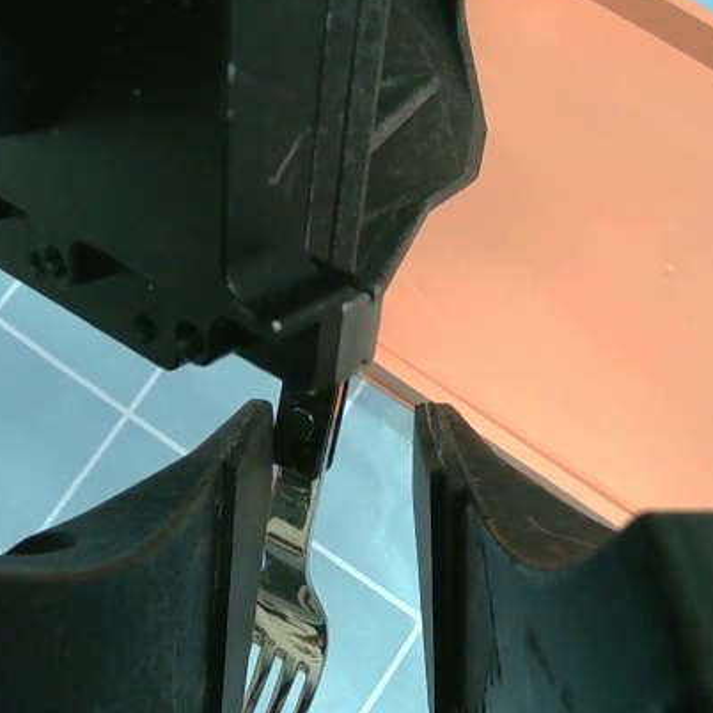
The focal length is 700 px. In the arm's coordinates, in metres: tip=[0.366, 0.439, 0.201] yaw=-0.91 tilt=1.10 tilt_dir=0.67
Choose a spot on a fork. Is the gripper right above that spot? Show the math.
Fork: pixel (288, 632)
Spot straight below the gripper: (348, 415)
Gap right in the picture ≈ -0.016 m
Gap up in the picture ≈ -0.050 m
Picture right, in the arm's axes = (cos(yaw), sin(yaw)) = (cos(-0.91), sin(-0.91)) = (0.614, -0.790)
Picture up, in the arm's axes = (-sin(yaw), cos(yaw)) = (0.790, 0.614)
Move = gap right × picture right + gap up × picture up = -0.016 × (0.614, -0.790) + (-0.050) × (0.790, 0.614) = (-0.049, -0.018) m
New position = tip + move = (0.366, 0.439) + (-0.049, -0.018) = (0.317, 0.421) m
Length of the move = √((-0.049)² + (-0.018)²) = 0.052 m
Lined up (within 0.02 m)? 0.052 ≥ 0.02, so no
